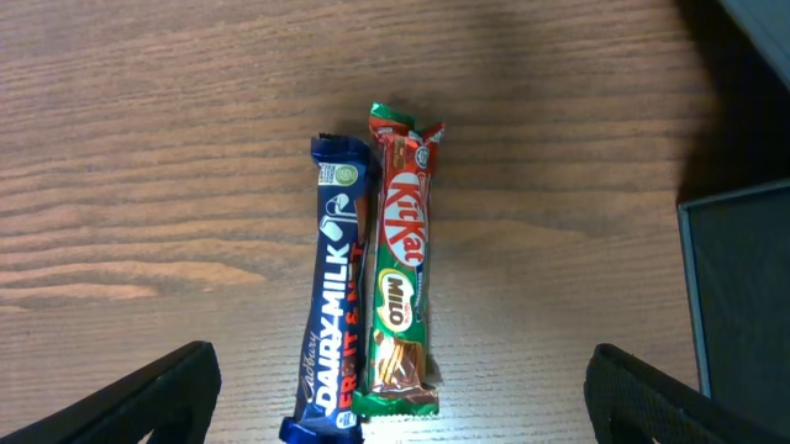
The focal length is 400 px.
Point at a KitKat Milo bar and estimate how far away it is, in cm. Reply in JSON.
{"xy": [393, 394], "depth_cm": 17.3}
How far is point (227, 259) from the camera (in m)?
0.208
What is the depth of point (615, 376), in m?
0.082
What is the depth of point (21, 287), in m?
0.220
